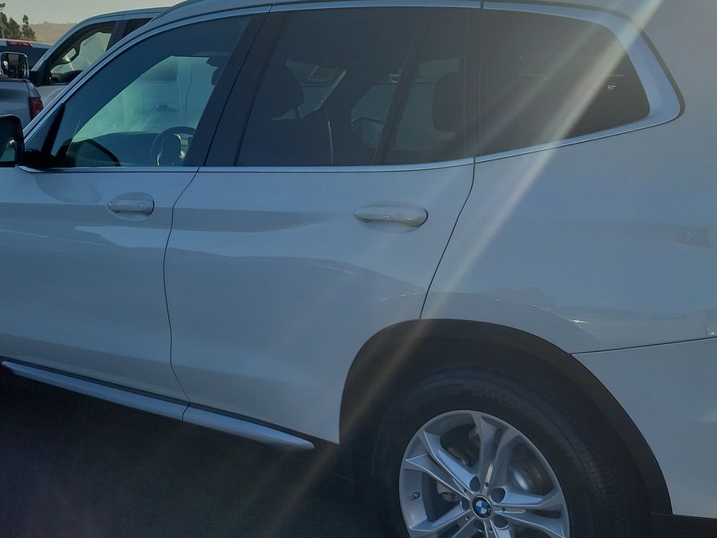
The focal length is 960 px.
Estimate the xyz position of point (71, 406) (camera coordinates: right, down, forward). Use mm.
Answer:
(-1417, 687, 4854)

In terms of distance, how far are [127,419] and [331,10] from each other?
1.81 metres

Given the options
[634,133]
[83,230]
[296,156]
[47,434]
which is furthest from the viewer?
[47,434]

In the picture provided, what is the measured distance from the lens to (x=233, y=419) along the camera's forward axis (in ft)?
10.5

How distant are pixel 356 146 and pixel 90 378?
1579mm

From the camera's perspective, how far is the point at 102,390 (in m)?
3.71

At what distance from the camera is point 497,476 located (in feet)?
8.40

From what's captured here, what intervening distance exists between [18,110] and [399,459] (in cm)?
555

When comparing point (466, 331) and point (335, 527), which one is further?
point (335, 527)

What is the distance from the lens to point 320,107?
121 inches

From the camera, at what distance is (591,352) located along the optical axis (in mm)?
2253

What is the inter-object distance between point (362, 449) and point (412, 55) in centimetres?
119

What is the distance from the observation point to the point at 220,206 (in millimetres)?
3105

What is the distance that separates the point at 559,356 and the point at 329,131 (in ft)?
3.65

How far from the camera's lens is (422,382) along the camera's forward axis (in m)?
2.63

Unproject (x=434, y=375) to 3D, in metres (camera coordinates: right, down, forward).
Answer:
(0.21, 0.29, 2.61)

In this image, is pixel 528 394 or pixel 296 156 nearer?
pixel 528 394

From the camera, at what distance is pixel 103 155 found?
3723mm

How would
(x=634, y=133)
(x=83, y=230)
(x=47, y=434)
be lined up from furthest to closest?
(x=47, y=434)
(x=83, y=230)
(x=634, y=133)

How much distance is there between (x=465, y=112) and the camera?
2668mm

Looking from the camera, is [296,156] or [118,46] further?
[118,46]

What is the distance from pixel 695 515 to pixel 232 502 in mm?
2030

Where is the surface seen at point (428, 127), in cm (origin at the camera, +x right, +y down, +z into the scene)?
(20, -40, 274)
